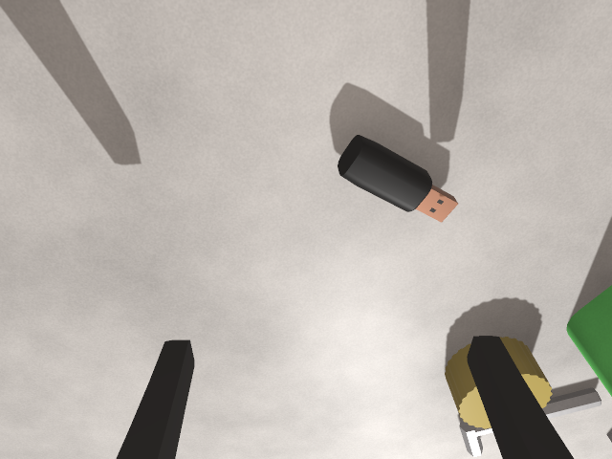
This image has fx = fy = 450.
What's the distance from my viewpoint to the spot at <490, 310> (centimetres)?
18.0
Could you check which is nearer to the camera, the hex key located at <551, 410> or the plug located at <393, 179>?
plug
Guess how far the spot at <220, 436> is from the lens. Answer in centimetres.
22.0
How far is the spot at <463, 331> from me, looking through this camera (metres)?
0.186
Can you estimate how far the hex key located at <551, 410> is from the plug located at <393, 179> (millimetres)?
161
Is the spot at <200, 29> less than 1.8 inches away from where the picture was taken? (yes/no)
No.
